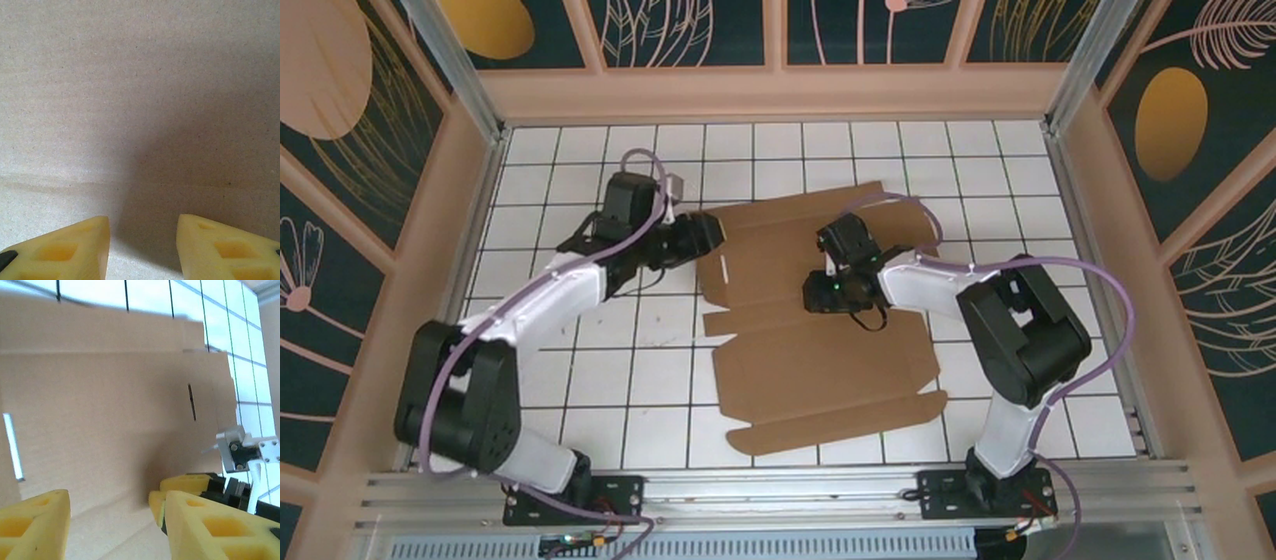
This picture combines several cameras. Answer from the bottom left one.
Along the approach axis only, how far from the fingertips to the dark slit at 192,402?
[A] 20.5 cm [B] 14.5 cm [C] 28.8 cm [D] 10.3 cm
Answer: C
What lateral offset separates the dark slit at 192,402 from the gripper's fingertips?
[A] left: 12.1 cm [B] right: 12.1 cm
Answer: B
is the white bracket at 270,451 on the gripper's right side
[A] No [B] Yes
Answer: B
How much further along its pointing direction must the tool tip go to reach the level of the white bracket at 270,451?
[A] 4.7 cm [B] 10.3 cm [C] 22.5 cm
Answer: B
